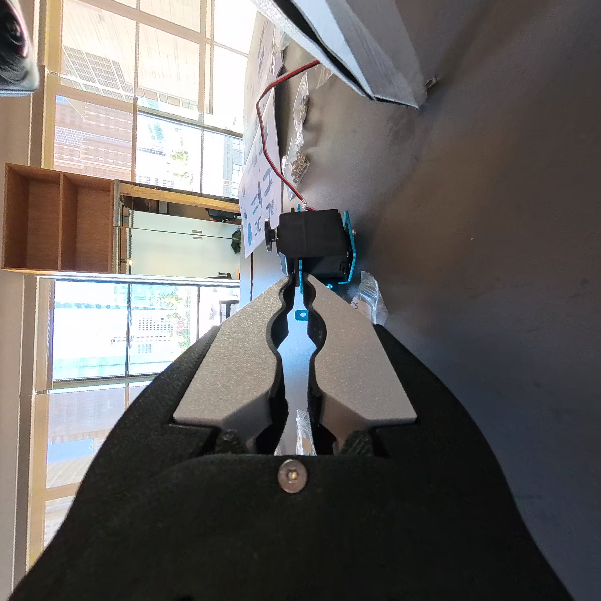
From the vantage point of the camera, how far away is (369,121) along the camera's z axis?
156 millimetres

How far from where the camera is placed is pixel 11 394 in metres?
2.425

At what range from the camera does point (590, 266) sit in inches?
2.61

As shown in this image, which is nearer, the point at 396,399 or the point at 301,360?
the point at 396,399

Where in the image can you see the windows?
(168, 150)

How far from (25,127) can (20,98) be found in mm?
279

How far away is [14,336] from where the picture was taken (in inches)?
96.54

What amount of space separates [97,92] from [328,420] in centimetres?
452.8

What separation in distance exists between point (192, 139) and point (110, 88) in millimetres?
982

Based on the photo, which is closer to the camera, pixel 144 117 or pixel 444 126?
pixel 444 126

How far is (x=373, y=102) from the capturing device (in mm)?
153

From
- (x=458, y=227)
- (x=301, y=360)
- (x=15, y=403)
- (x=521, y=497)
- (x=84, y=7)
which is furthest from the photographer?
(x=84, y=7)

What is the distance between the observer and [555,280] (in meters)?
0.073

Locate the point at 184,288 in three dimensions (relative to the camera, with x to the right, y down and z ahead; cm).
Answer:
(-152.8, -15.8, 331.3)

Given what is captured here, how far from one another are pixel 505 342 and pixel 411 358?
0.033 metres

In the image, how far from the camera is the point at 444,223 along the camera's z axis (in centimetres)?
10.6

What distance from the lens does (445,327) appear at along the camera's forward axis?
0.344 ft

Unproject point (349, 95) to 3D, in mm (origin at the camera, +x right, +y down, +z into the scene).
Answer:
(35, -145, 178)
